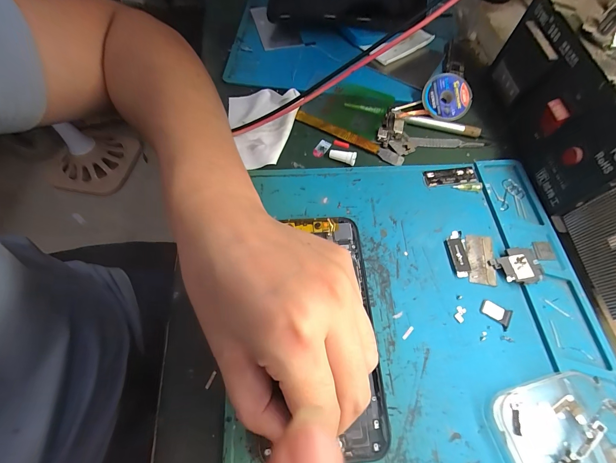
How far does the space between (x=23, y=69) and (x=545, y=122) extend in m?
0.372

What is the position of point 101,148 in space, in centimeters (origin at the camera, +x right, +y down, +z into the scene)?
(-78.4, -31.3, 109.3)

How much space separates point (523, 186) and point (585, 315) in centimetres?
10.7

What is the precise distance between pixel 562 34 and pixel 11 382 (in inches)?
19.21

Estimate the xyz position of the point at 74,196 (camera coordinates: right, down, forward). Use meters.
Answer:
(-0.885, -0.132, 1.091)

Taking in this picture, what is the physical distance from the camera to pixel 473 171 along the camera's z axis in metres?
0.247

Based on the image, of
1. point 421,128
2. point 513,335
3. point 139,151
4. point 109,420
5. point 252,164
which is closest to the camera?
point 513,335

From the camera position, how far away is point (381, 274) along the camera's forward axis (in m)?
0.209

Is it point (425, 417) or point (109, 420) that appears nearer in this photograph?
point (425, 417)

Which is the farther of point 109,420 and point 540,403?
point 109,420

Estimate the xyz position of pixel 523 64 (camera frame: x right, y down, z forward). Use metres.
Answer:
(0.177, -0.137, 0.237)

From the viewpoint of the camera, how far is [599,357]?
18.7 centimetres

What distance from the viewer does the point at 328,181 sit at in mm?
242

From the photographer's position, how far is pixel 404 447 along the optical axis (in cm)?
16.5

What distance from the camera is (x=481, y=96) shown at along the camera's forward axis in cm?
29.9

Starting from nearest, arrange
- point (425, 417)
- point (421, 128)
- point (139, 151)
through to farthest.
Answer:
point (425, 417) → point (421, 128) → point (139, 151)

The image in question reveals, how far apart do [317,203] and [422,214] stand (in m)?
0.084

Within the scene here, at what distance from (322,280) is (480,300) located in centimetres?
13.7

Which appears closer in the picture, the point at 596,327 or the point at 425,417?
the point at 425,417

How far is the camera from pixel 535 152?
0.776 feet

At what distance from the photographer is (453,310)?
199mm

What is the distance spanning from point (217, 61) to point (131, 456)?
443 mm

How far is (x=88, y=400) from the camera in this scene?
29.0 centimetres
